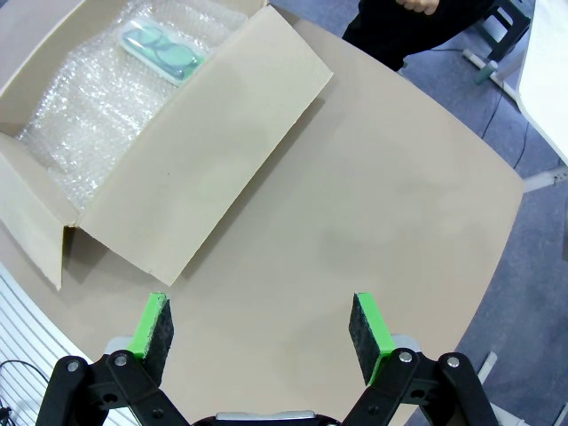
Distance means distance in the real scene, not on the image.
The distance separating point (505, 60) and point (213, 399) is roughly 224.9 centimetres.
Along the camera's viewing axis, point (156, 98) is 40.2 centimetres out.
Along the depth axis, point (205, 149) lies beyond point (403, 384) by 25.9 centimetres.
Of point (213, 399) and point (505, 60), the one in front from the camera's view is point (213, 399).
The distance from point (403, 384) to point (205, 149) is 31.1 centimetres.
